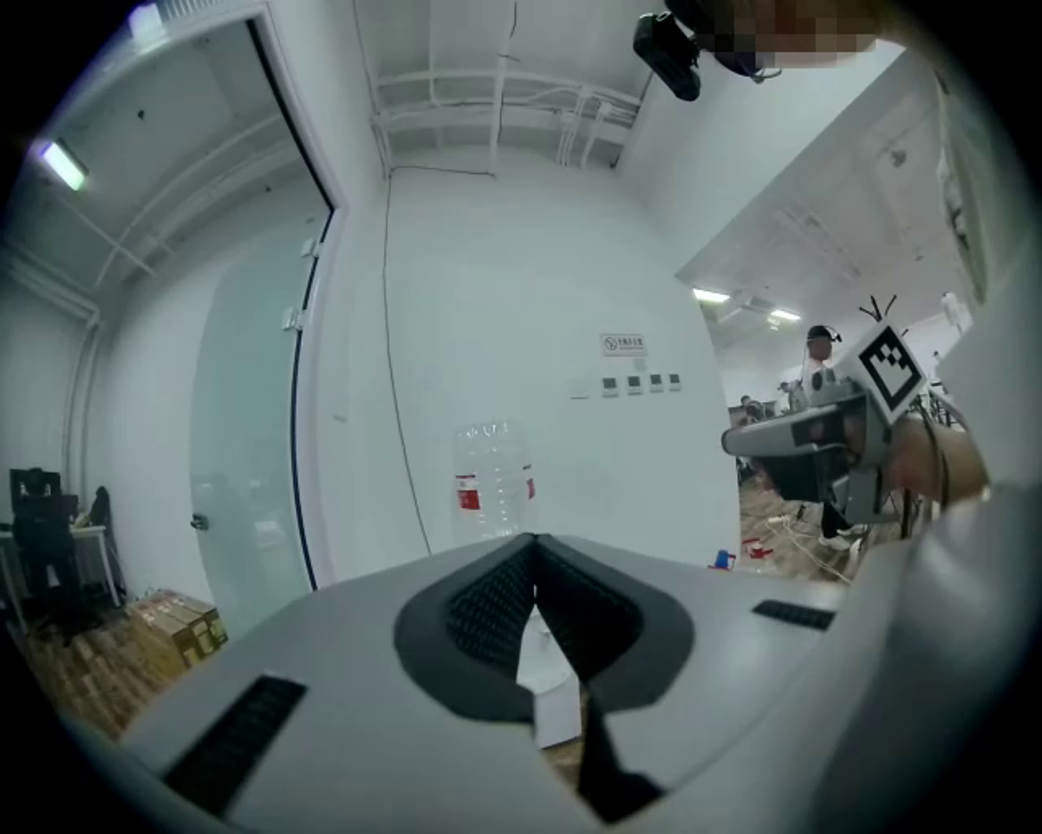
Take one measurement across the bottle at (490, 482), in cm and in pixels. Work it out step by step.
True size ≈ 23.0 cm
Endpoints: (453, 484), (531, 480)
Size in the image = √((531 - 453)² + (484 - 480)²) = 78 px
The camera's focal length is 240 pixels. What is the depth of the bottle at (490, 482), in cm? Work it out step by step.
Distance from the camera = focal length · true size / size in the image = 240 · 23.0 / 78 = 70.8 cm
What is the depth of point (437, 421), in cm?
95.1
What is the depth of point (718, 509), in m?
1.111
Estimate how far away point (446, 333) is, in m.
1.012
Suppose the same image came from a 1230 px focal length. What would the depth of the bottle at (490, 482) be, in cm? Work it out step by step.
Distance from the camera = focal length · true size / size in the image = 1230 · 23.0 / 78 = 362.7 cm
